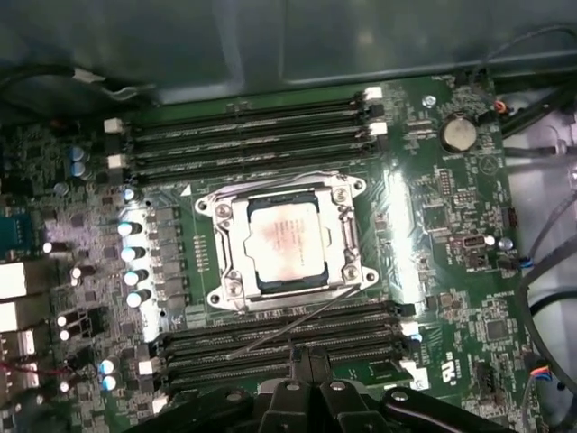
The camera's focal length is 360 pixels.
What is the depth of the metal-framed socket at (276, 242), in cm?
21.6
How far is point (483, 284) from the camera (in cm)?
22.3
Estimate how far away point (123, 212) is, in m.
0.214
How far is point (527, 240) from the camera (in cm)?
23.9
